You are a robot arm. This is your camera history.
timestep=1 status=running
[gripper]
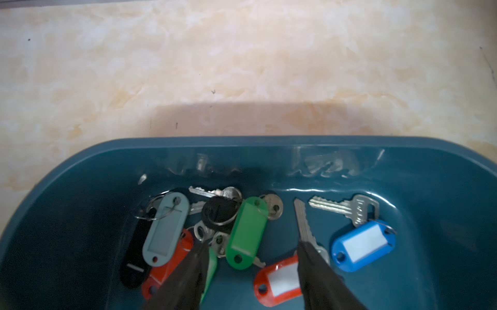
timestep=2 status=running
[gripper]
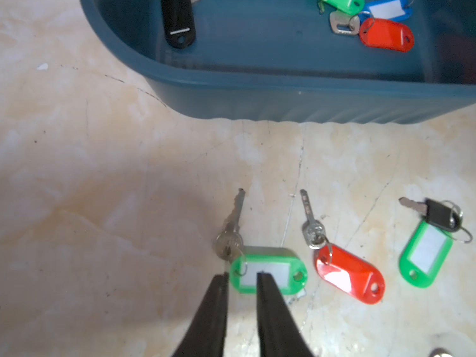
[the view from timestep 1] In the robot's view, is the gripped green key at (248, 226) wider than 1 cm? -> Yes
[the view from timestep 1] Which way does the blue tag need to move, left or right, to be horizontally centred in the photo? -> Left
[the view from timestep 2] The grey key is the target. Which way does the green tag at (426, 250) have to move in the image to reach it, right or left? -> Left
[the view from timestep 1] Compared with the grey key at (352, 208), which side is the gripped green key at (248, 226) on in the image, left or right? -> Left
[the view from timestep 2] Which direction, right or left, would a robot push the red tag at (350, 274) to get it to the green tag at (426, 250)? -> Right
